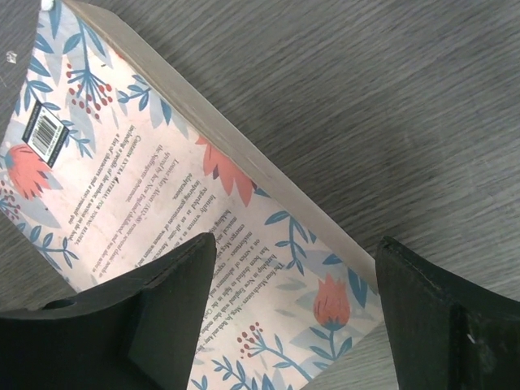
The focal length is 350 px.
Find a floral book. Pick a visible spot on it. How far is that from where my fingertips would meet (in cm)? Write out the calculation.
Where the fingertips would meet: pixel (293, 242), depth ≈ 14.9 cm
Floral book: pixel (128, 172), depth ≈ 16.0 cm
Ahead = object depth - fingertip depth = 16.0 - 14.9 = 1.1 cm
Right of the fingertips ≈ -7.5 cm
Down from the fingertips ≈ -3.0 cm
Total distance = √(ahead² + right² + down²) = √(1.1² + (-7.5)² + (-3.0)²) = 8.2 cm
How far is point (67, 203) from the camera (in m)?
0.177
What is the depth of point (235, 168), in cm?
14.1
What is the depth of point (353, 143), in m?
0.156
